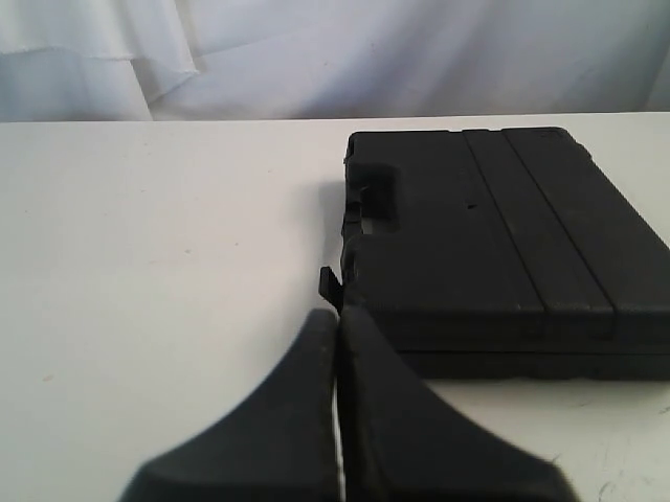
Report the depth value at point [288, 179]. Use a full sentence. In camera coordinates, point [288, 179] has a depth of 55.3 cm.
Report the depth value at point [332, 336]. Use a full sentence. In camera coordinates, point [332, 336] has a depth of 10.0 cm.
Report the depth value at point [607, 67]. Use a full sentence. In camera coordinates, point [607, 67] has a depth of 81.5 cm.
Report the depth value at point [620, 429]. Use a full sentence. In camera coordinates, point [620, 429] has a depth of 29.3 cm.
Report the depth value at point [96, 229]. Use a full sentence. In camera coordinates, point [96, 229] has a depth of 48.8 cm.
Report the depth value at point [165, 319]. Use a full sentence. In camera coordinates, point [165, 319] has a depth of 38.2 cm.
Check: point [77, 39] nearer than 100 cm to camera? (yes/no) Yes
